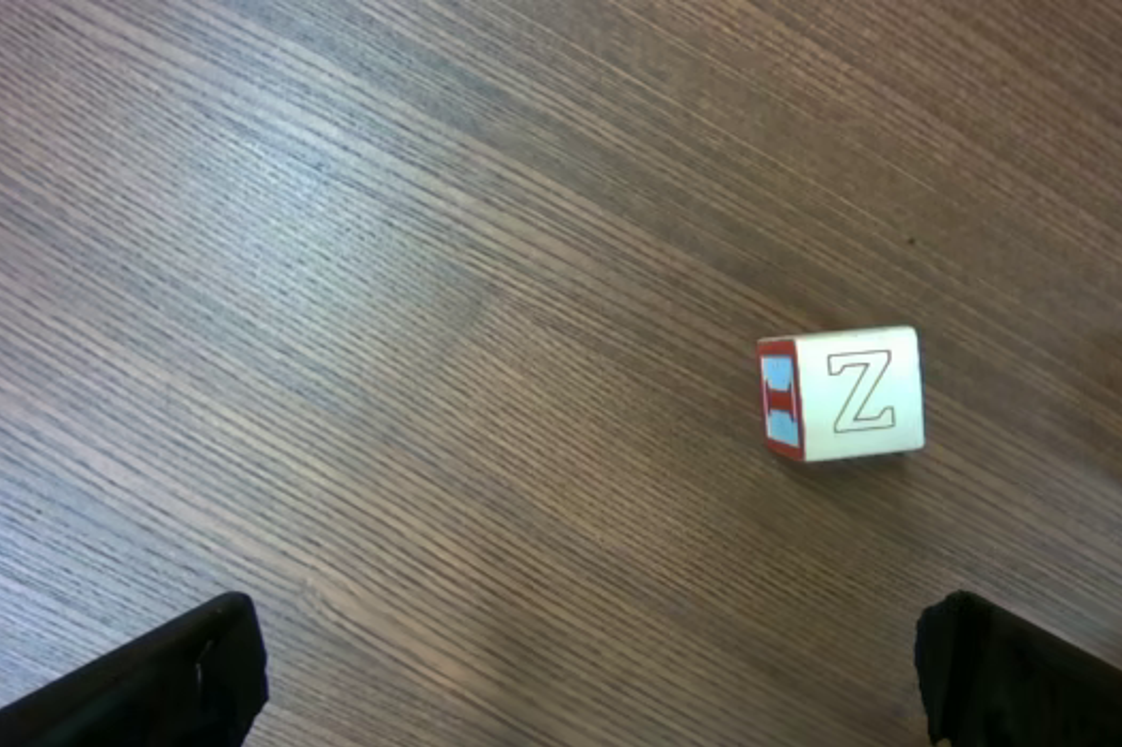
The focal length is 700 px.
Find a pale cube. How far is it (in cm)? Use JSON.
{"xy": [841, 374], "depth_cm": 16.3}
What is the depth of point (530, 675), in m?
0.190
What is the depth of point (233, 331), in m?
0.180
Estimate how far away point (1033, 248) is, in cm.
19.9
